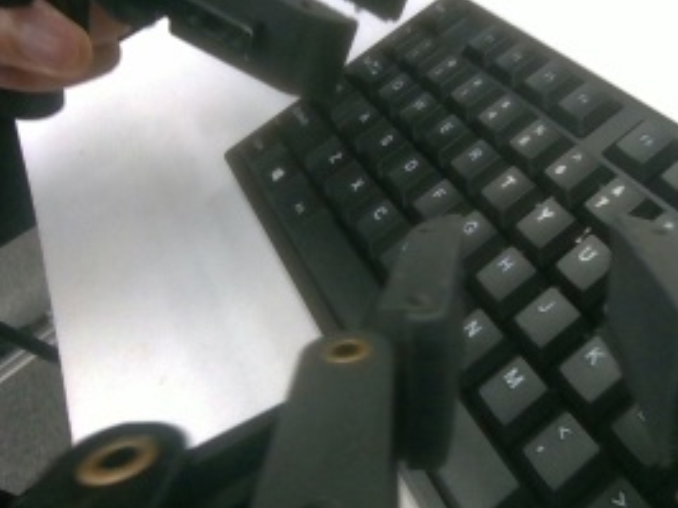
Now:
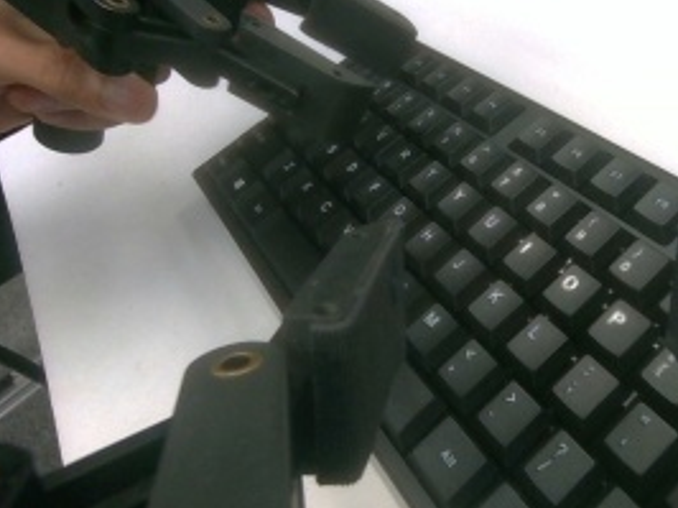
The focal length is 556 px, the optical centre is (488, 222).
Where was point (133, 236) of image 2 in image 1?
[159, 221]
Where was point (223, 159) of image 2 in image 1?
[258, 141]
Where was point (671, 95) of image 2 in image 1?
out of view
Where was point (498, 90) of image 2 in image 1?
[588, 79]
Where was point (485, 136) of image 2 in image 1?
[572, 137]
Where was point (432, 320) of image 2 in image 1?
[512, 377]
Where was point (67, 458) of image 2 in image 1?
hidden
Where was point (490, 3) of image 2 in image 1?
out of view
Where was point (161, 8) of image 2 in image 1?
moved
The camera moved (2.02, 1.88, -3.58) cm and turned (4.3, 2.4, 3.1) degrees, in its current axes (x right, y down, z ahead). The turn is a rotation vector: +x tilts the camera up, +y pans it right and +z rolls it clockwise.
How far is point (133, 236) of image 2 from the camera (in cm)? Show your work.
In image 1: (159, 221)
Lens distortion: small
Without the rotation = (159, 221) rotated by (-4.3, -2.4, -3.1) degrees = (127, 282)
Shift in y = 282 - 236 = 46 px
Pixels from centre = 282 - 222 = 60 px
Depth = (focal length * move down - pixels from centre * move ahead) / shift = (556 * 1.88 - 60 * (-3.58)) / 46 = (1045.28 - (-214.8)) / 46 = 1260.08 / 46 = 27.4 cm
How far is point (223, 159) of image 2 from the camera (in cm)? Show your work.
In image 1: (258, 141)
Lens distortion: small
Without the rotation = (258, 141) rotated by (-4.3, -2.4, -3.1) degrees = (229, 195)
Shift in y = 195 - 159 = 36 px
Pixels from centre = 195 - 222 = -27 px
Depth = (focal length * move down - pixels from centre * move ahead) / shift = (556 * 1.88 - (-27) * (-3.58)) / 36 = (1045.28 - 96.66) / 36 = 948.62 / 36 = 26.4 cm
